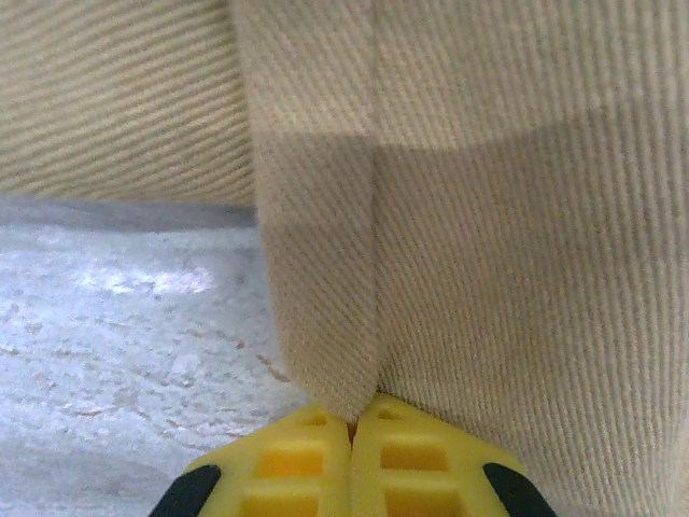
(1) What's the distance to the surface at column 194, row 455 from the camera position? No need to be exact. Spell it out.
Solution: one hundred one millimetres
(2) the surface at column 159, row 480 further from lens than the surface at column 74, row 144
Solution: yes
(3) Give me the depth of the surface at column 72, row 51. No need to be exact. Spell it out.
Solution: sixty-one millimetres
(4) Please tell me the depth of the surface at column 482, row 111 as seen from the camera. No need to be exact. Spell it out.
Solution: sixty-one millimetres
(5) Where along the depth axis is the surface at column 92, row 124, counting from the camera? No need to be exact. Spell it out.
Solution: sixty-five millimetres
